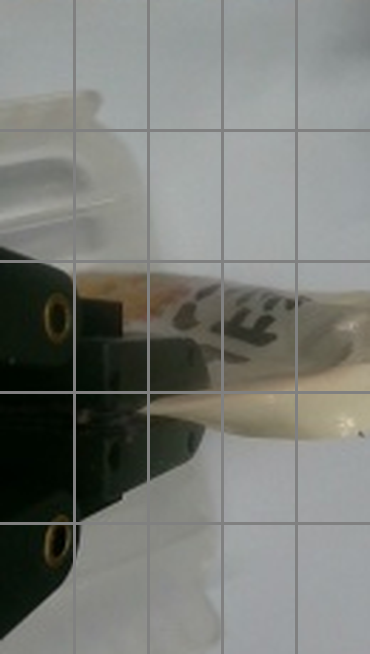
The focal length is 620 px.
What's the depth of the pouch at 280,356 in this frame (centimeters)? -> 11cm
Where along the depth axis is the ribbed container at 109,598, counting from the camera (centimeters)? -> 30cm
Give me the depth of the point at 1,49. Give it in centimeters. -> 29cm
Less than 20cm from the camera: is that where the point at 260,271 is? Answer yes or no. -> no
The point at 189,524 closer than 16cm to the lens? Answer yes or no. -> no
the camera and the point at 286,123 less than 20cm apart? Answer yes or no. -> no
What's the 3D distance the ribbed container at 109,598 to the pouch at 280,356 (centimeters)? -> 23cm
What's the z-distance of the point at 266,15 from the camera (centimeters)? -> 34cm
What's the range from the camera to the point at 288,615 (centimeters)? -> 40cm
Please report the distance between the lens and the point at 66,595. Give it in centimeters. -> 30cm
